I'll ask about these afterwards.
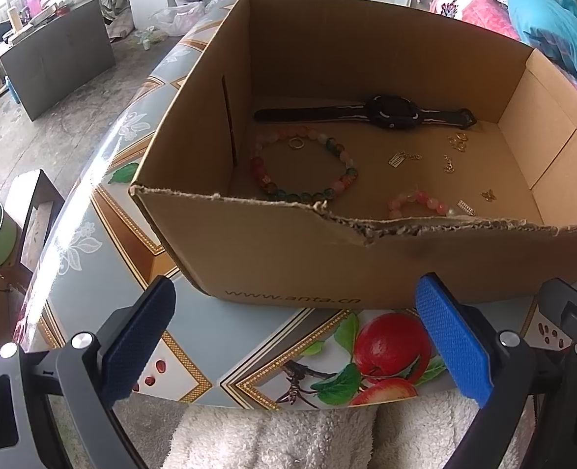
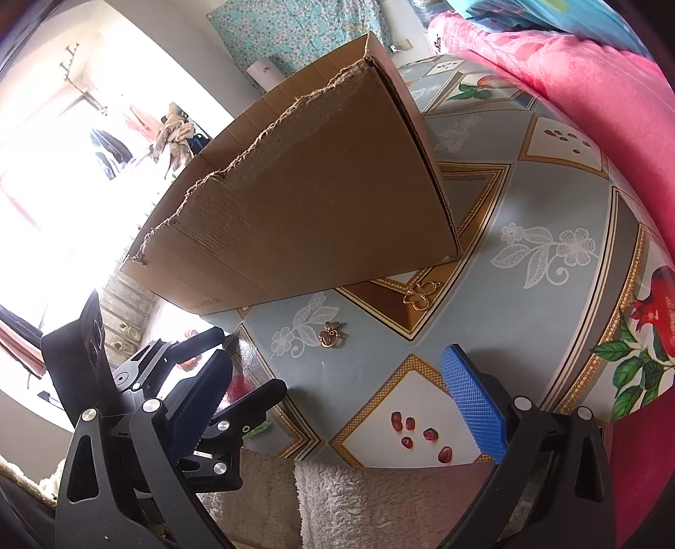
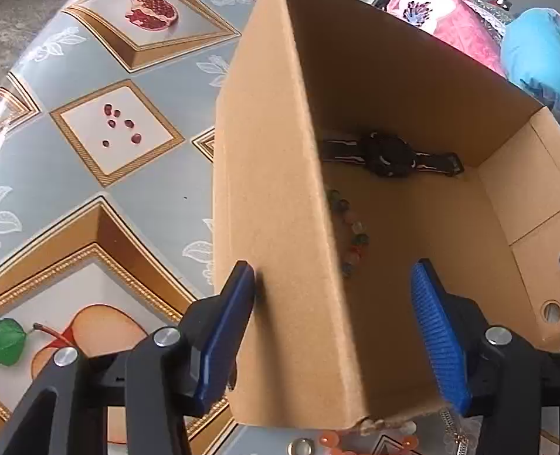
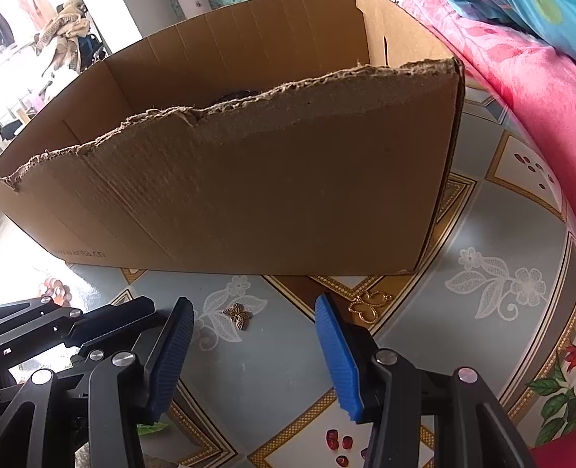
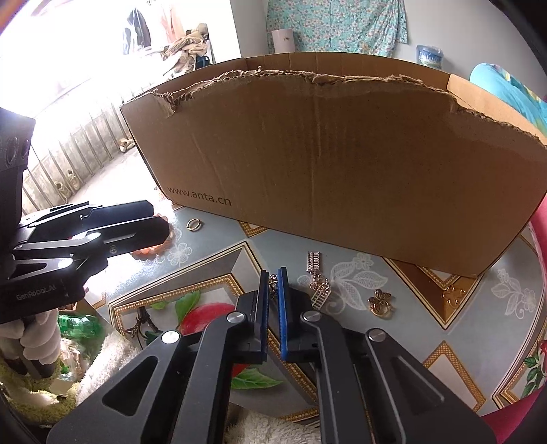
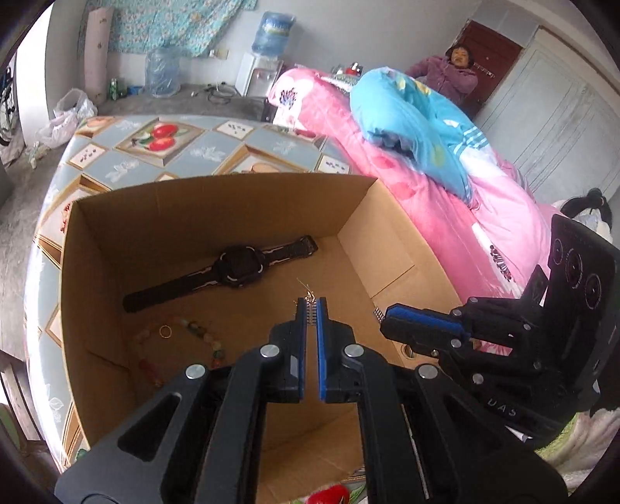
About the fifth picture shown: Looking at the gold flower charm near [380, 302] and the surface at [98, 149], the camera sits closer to the gold flower charm near [380, 302].
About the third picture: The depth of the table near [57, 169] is 7 inches.
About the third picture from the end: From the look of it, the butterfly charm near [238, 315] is 6 inches from the camera.
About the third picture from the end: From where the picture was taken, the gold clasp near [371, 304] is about 6 inches away.
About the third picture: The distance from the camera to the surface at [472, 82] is 10 inches.
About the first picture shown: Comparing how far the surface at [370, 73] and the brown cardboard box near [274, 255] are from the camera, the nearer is the brown cardboard box near [274, 255].
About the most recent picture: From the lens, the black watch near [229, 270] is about 9 inches away.
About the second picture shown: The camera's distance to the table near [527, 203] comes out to 5 inches.
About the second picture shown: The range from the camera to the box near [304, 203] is 4 inches.
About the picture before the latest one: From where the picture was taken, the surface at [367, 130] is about 3 inches away.
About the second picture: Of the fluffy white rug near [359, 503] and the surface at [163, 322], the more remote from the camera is the surface at [163, 322].
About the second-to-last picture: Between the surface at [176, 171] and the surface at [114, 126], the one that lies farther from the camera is the surface at [114, 126].
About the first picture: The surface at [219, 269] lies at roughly 5 inches from the camera.
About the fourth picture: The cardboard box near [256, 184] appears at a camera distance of 4 inches.
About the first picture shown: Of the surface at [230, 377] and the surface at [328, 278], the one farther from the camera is the surface at [230, 377].
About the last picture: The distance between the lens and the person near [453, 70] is 43 inches.
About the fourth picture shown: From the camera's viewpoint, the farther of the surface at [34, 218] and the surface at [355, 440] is the surface at [34, 218].
